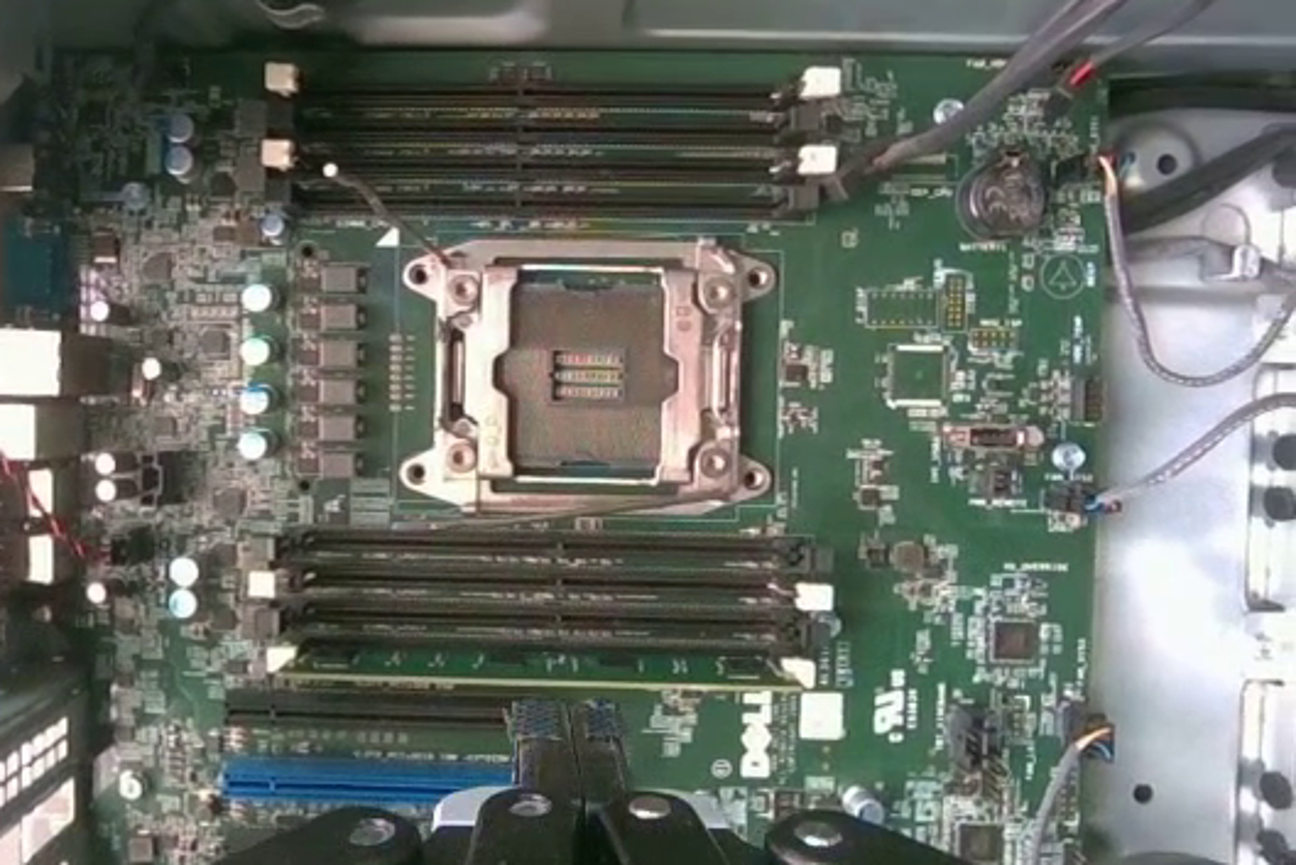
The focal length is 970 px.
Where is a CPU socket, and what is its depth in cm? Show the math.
Position in the image: (586, 351)
Edges: (437, 377), (738, 377)
Size in the image = 738 - 437 = 301 px
True size ≈ 8.3 cm
Distance = focal length * true size / size in the image = 970 * 8.3 / 301 = 26.7 cm
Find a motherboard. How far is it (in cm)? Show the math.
Position in the image: (503, 378)
Edges: (73, 474), (1094, 454)
Size in the image = sqrt((1094 - 73)^2 + (474 - 454)^2) = 1021 px
True size ≈ 29.0 cm
Distance = focal length * true size / size in the image = 970 * 29.0 / 1021 = 27.6 cm
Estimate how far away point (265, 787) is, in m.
0.27
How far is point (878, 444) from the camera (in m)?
0.27
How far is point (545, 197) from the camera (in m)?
0.27
